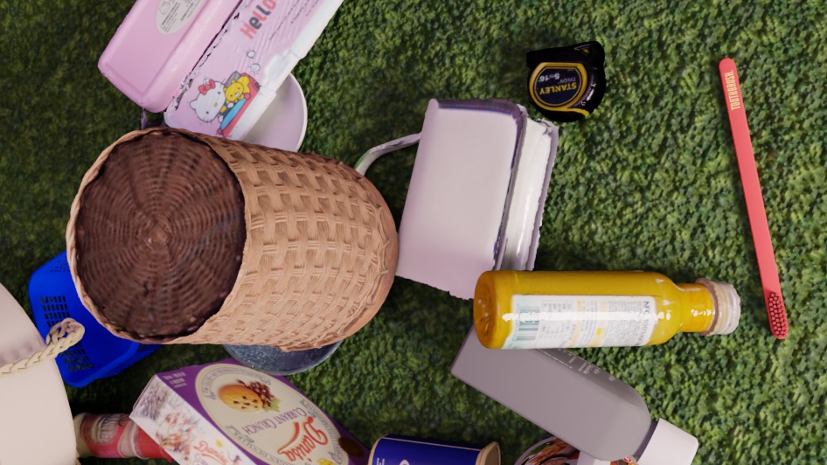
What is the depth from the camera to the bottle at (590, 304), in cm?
56.2
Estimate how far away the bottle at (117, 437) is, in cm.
71.2
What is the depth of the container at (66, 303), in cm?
72.1
